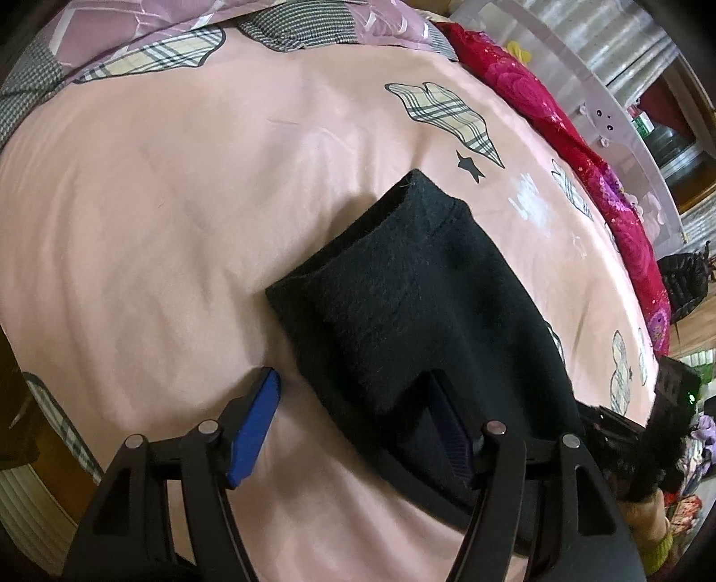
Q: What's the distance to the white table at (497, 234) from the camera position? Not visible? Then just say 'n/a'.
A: n/a
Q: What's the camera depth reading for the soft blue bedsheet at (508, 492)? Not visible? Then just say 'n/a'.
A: n/a
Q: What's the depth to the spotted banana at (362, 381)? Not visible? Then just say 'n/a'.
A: n/a
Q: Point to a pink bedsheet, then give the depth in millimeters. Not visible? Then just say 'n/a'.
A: (179, 215), 131 millimeters
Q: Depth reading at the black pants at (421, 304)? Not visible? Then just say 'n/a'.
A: Approx. 134 millimeters
